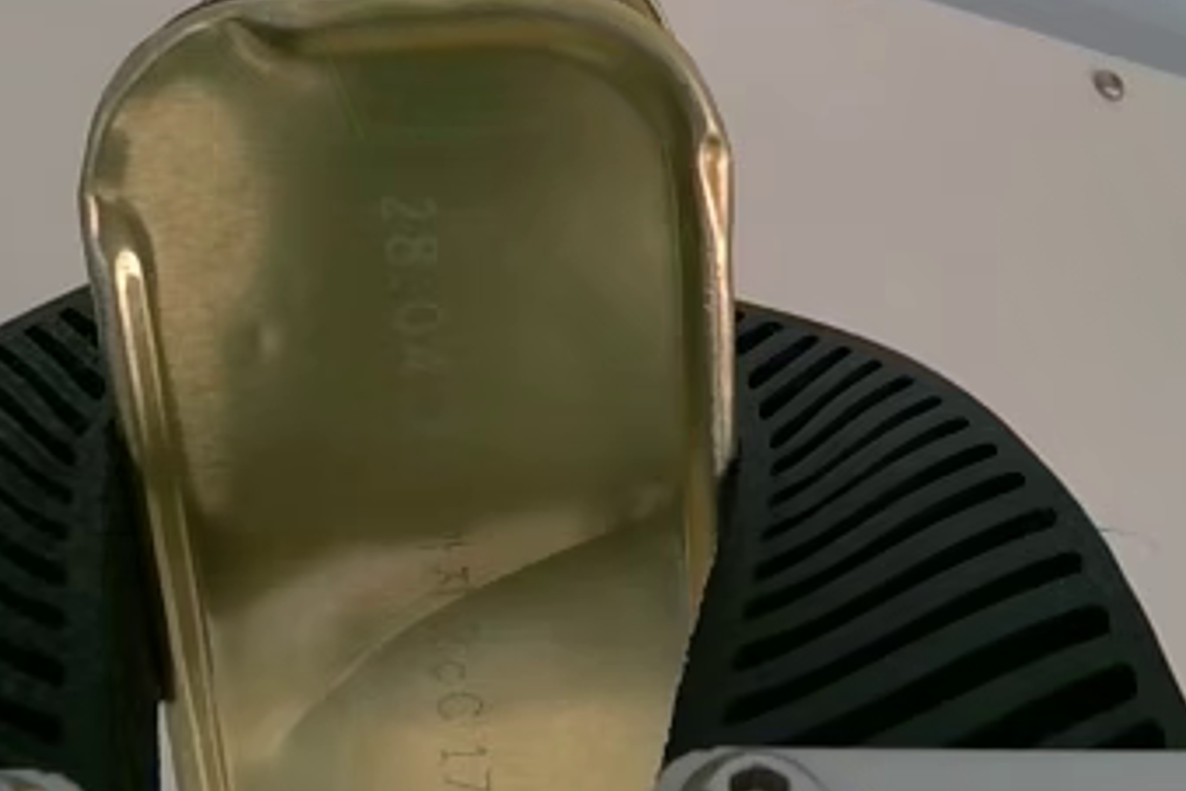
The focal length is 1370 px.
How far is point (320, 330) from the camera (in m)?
0.102
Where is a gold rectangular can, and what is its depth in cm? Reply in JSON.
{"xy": [404, 187], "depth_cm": 10.0}
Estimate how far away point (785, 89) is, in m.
0.458
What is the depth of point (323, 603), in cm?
10.8
